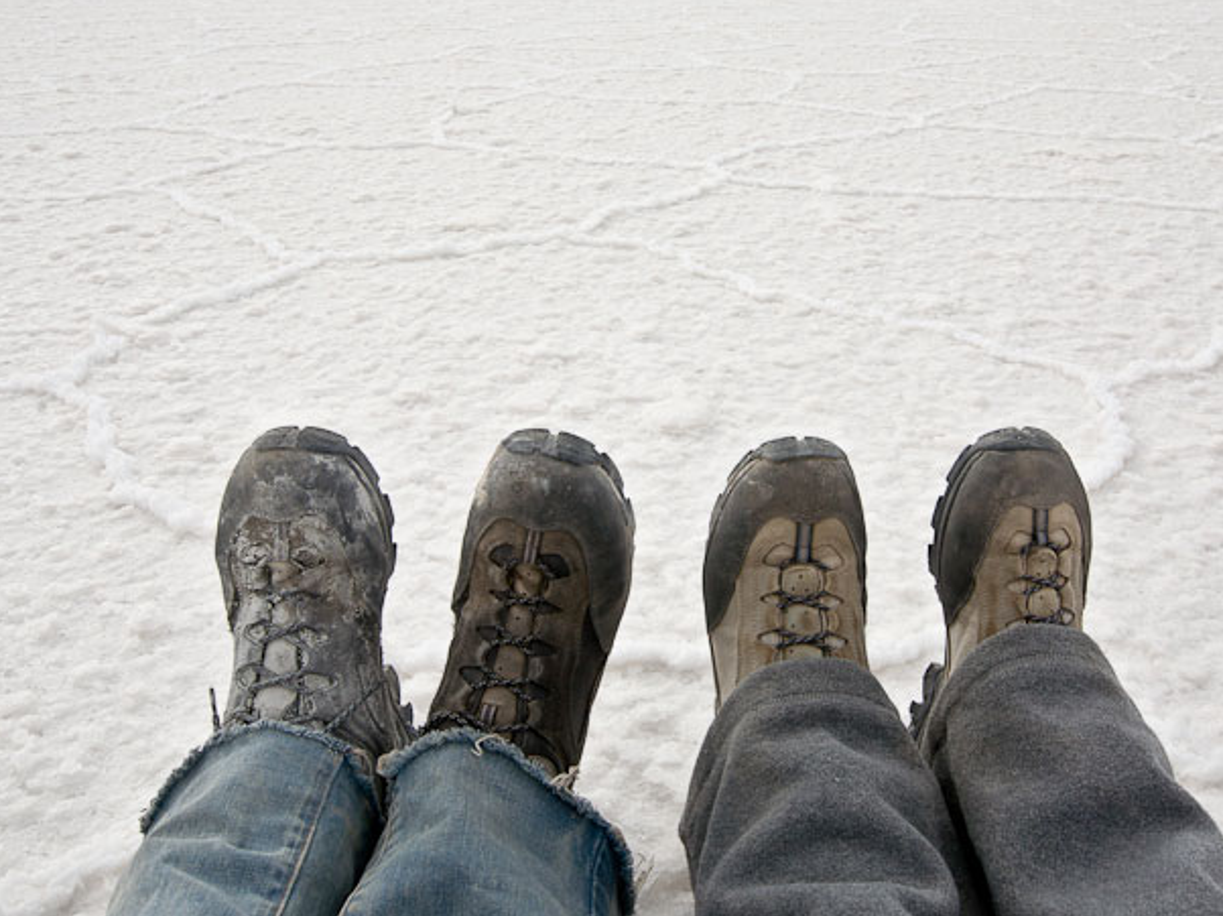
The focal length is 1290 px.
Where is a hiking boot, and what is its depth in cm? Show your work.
Pixel: (537, 596)
Edges: (517, 746), (565, 433)
Span in pixels = √((565 - 517)² + (746 - 433)²) = 317 px
Real span ≈ 20.5 cm
Depth = focal length · real span / span in pixels = 1290 · 20.5 / 317 = 83.4 cm
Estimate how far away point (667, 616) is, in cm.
91.5
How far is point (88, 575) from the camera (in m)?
0.943
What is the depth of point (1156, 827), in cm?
61.8
